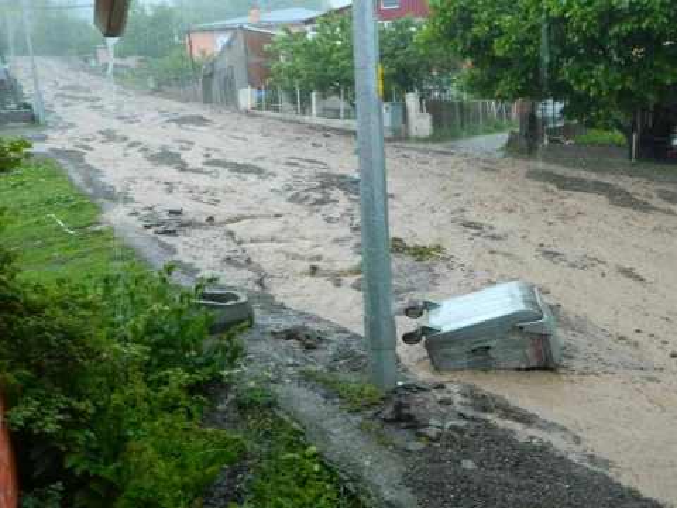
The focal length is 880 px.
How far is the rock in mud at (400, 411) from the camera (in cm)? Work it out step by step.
Edges: (379, 415), (415, 415)
Physical size ~ 25.4 cm
Apparent size = 415 - 379 = 36 px
Distance from the camera = focal length * physical size / apparent size = 880 * 25.4 / 36 = 620.9 cm
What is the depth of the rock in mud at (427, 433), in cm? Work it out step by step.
Edges: (417, 429), (440, 438)
Physical size ~ 16.7 cm
Apparent size = sqrt((440 - 417)**2 + (438 - 429)**2) = 25 px
Distance from the camera = focal length * physical size / apparent size = 880 * 16.7 / 25 = 587.8 cm
